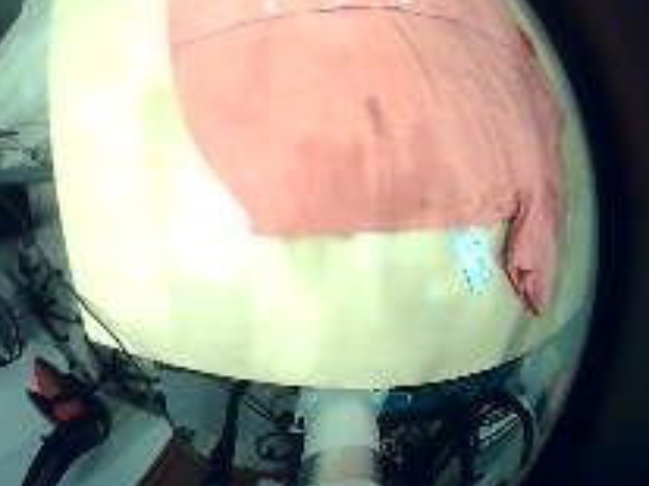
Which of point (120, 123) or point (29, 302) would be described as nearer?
point (120, 123)

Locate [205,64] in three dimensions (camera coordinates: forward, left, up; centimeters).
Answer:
(18.8, 9.7, 19.0)

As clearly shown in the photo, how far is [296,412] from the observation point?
346mm

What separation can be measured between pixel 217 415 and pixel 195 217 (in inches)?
20.73

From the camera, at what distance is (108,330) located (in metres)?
0.235

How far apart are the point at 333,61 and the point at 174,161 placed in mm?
194

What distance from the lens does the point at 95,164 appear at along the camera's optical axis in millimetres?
188

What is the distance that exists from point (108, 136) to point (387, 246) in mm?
346

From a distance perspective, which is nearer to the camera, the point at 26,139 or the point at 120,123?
the point at 120,123

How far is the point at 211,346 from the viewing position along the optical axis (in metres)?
0.265

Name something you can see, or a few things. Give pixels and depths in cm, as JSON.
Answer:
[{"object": "shirt", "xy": [365, 101], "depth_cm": 22.0}]

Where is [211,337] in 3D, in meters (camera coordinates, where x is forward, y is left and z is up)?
(0.262, 0.128, -0.121)

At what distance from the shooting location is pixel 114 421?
876 millimetres

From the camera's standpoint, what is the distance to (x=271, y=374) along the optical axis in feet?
0.926

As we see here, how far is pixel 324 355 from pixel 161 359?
22.8 cm

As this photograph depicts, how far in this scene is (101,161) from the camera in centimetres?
18.9

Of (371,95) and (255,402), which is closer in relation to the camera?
(371,95)

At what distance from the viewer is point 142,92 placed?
0.181m
